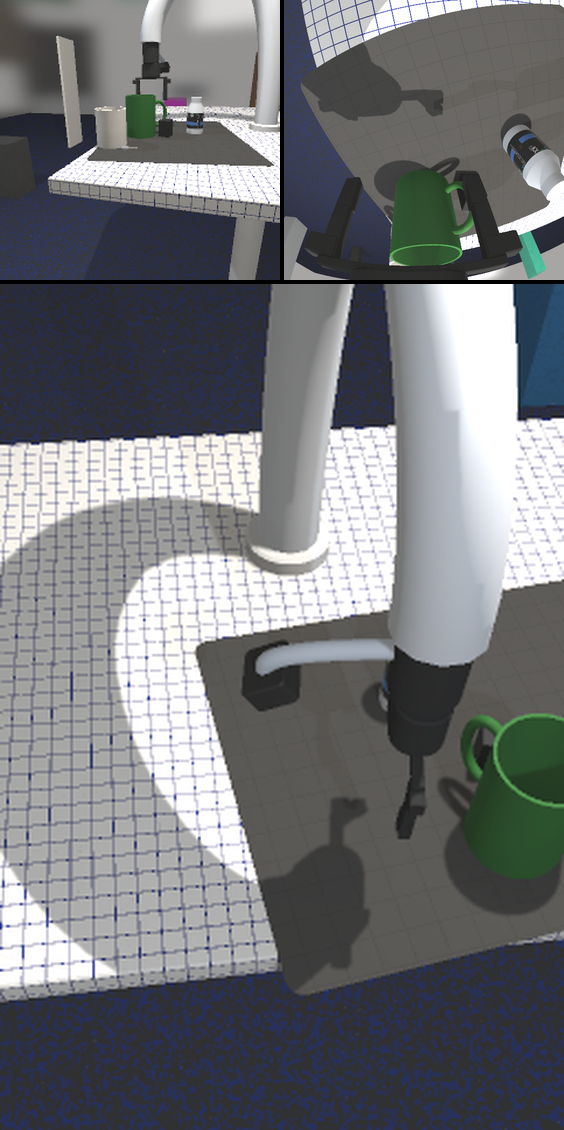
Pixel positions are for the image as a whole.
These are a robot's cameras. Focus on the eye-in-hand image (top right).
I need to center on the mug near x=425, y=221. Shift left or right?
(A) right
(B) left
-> A
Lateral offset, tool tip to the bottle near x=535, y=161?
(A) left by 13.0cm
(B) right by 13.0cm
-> B
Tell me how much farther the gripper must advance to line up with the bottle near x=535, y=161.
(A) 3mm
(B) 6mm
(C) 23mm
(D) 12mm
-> C
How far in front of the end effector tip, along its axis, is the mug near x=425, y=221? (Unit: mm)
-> 5mm.
